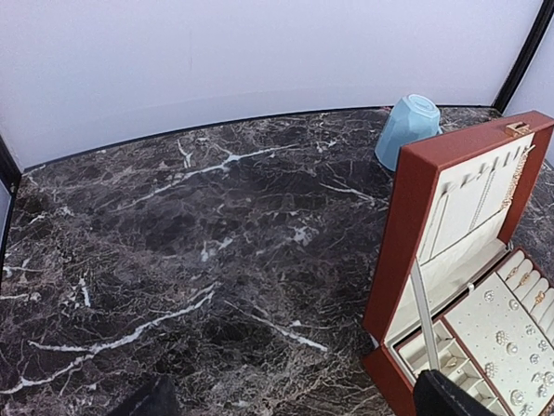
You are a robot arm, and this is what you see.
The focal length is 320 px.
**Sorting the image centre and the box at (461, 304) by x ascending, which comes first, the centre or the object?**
the centre

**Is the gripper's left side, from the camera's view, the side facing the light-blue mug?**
no

